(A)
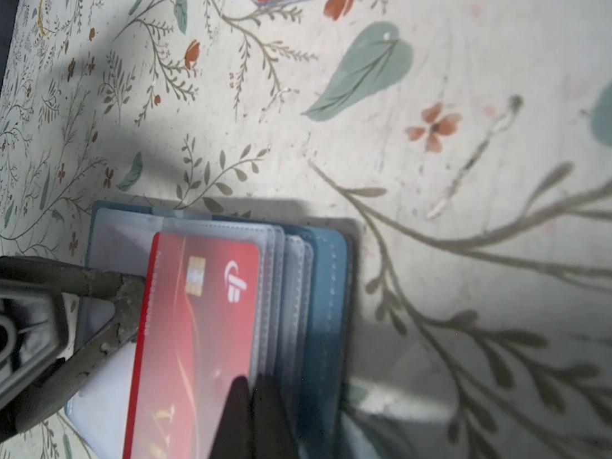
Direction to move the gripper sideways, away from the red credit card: right.
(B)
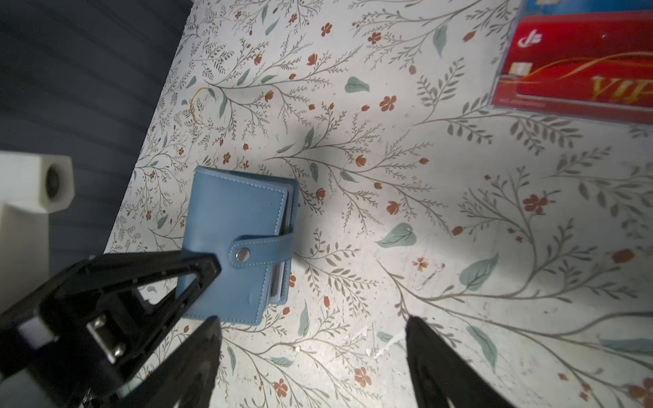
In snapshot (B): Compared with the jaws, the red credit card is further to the right in the image.
